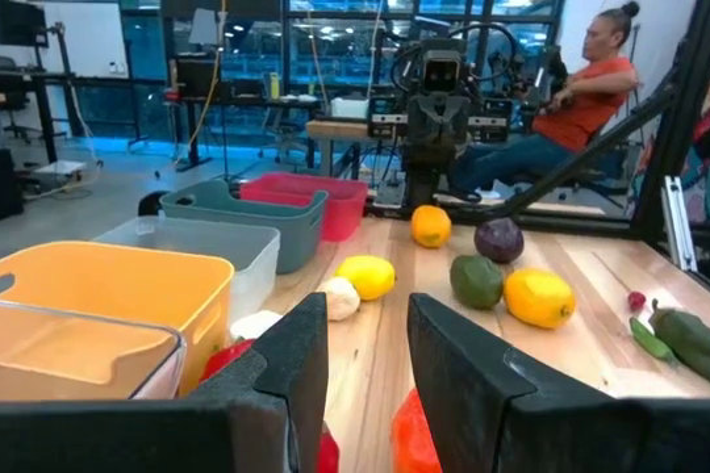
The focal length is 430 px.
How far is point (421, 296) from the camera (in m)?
0.104
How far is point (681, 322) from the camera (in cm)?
39.4
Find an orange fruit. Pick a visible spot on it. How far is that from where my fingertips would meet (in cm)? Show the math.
Where the fingertips would meet: at (368, 315), depth ~ 11.0 cm
Orange fruit: at (431, 221), depth ~ 62.1 cm
Forward = object depth - fingertip depth = 62.1 - 11.0 = 51.1 cm
Right of the fingertips ~ 14.0 cm
Down from the fingertips ~ -4.8 cm
Distance = sqrt(forward**2 + right**2 + down**2) = sqrt(51.1**2 + 14.0**2 + (-4.8)**2) = 53.2 cm
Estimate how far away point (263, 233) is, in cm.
50.0
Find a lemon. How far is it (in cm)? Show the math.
Location: (367, 270)
Edges: (350, 258), (387, 291)
Apparent span = sqrt((387 - 350)**2 + (291 - 258)**2) = 50 px
Real span ~ 5.5 cm
Depth = focal length * real span / apparent span = 430 * 5.5 / 50 = 47.3 cm
